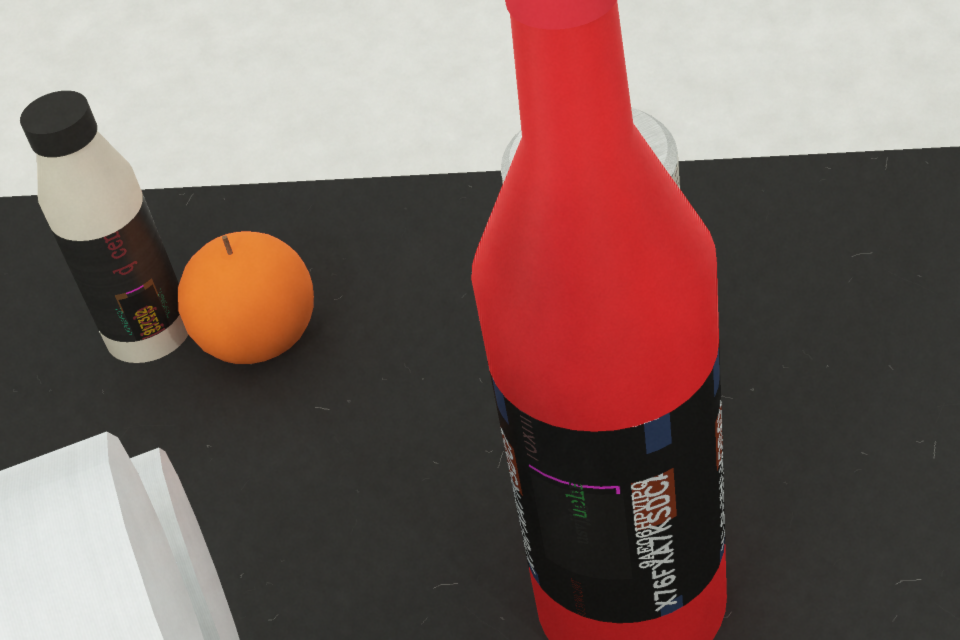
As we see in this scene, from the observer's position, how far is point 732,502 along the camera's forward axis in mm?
612

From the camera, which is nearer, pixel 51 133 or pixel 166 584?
pixel 166 584

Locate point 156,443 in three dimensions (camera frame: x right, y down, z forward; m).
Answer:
(-0.150, 0.057, 0.679)

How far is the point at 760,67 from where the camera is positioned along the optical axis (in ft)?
6.269

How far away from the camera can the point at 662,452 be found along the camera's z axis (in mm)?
468

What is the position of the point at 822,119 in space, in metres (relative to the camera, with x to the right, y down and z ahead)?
(0.425, -0.249, 1.822)

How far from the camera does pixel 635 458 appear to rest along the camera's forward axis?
1.527ft

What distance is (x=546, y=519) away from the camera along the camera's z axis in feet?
1.652

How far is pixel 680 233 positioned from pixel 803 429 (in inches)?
9.08

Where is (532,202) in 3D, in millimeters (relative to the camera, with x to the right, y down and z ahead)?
(15, -33, 418)

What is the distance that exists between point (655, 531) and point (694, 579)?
43mm

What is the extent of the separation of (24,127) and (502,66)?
1.403 metres

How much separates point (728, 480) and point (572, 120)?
26.7 centimetres

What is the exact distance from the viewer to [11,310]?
29.79 inches

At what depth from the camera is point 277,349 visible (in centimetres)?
68.4

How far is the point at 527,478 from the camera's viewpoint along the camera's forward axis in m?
0.494

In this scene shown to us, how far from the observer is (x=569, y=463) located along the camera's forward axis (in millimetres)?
470

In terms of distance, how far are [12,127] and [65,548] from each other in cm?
189.7

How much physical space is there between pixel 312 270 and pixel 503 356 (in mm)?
311

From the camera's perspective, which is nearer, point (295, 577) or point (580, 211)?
point (580, 211)

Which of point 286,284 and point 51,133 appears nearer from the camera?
point 51,133

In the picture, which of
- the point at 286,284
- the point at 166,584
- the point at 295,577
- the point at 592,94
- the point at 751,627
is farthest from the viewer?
the point at 286,284

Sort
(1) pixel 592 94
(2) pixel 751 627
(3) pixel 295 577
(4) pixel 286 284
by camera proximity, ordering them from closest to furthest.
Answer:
(1) pixel 592 94 → (2) pixel 751 627 → (3) pixel 295 577 → (4) pixel 286 284
